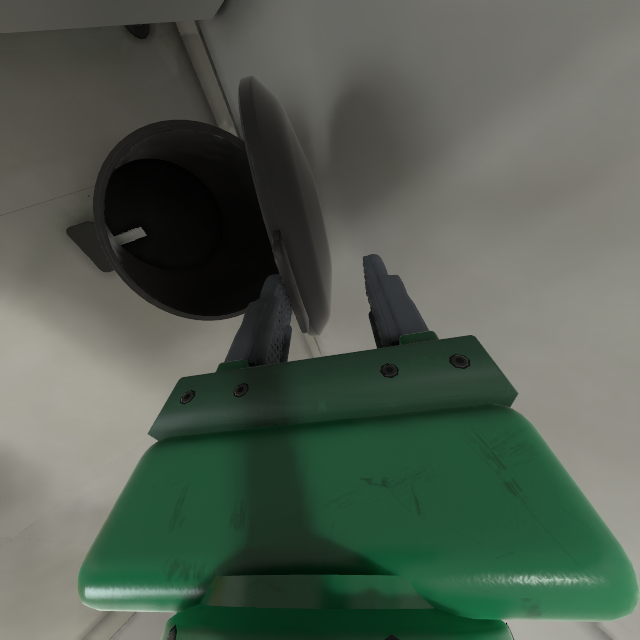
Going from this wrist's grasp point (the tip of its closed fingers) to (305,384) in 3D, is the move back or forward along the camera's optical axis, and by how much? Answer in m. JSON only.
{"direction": "back", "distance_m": 0.088}

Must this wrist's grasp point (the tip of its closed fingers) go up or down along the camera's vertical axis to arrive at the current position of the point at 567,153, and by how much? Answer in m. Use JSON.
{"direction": "up", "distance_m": 0.115}

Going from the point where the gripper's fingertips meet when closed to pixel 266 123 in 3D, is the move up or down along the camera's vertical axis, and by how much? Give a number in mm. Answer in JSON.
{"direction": "up", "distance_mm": 102}

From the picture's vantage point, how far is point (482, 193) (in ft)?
0.807

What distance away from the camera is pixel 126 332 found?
56.8 centimetres

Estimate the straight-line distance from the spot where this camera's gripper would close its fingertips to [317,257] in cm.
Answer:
3.8

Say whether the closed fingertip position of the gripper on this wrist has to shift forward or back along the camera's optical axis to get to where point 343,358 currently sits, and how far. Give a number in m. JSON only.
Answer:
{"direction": "back", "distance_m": 0.084}

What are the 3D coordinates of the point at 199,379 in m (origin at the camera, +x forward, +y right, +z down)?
(0.074, -0.040, 0.020)

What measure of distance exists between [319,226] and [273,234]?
0.211 feet

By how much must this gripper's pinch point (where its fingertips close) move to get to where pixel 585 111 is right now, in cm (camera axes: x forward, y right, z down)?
(1.9, 19.9, -13.4)

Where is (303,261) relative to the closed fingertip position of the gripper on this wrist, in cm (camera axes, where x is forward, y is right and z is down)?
(1.2, -1.5, -1.8)

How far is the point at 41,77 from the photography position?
1.199 feet

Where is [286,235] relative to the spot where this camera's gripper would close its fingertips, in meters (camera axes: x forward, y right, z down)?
(-0.003, -0.026, -0.031)

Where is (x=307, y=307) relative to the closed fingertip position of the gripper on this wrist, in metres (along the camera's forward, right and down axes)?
(0.032, -0.014, 0.015)

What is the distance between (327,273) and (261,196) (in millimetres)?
93

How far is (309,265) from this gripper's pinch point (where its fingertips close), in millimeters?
27

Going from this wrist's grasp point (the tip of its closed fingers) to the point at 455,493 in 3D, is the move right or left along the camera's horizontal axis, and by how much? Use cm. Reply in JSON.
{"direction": "right", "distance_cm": 2.0}

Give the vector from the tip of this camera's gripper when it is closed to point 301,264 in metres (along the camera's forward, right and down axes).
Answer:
(0.011, -0.017, -0.016)

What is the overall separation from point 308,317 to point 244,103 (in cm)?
15.0

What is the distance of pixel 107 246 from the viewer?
241 mm
